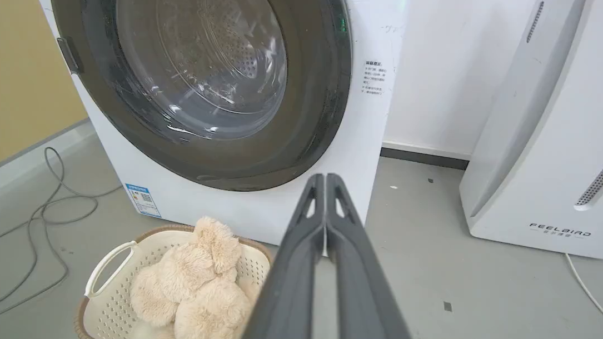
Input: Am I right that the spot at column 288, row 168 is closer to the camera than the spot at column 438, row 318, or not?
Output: yes
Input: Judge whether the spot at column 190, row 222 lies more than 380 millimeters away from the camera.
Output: yes
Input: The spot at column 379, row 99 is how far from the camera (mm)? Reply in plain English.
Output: The distance from the camera to the spot at column 379, row 99 is 391 millimeters.
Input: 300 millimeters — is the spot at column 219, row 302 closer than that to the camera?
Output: no
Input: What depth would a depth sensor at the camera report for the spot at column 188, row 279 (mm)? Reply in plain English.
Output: The estimated depth of the spot at column 188, row 279 from the camera is 497 millimeters.
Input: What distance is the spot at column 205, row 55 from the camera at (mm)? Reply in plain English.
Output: The estimated depth of the spot at column 205, row 55 from the camera is 477 millimeters.
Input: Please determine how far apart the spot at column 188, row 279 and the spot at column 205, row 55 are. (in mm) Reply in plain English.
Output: The segment joining the spot at column 188, row 279 and the spot at column 205, row 55 has a length of 394 millimeters.
